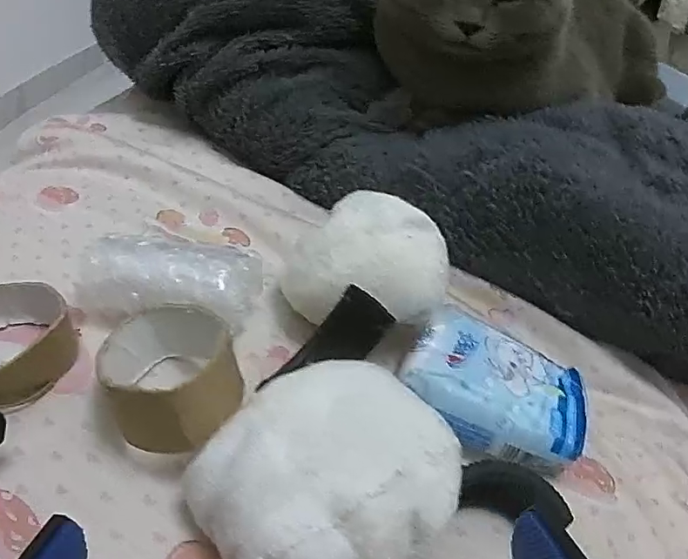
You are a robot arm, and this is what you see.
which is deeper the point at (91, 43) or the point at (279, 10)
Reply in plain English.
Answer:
I think the point at (91, 43).
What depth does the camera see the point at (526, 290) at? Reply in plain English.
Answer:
It's about 25.6 centimeters away.
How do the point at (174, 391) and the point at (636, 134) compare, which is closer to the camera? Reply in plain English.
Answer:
The point at (174, 391).
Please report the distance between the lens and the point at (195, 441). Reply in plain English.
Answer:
Around 13.8 centimeters.
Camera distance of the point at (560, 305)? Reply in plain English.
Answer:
24.8 centimeters or so.
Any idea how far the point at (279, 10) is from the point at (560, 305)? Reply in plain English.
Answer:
About 22.9 centimeters, straight-line.
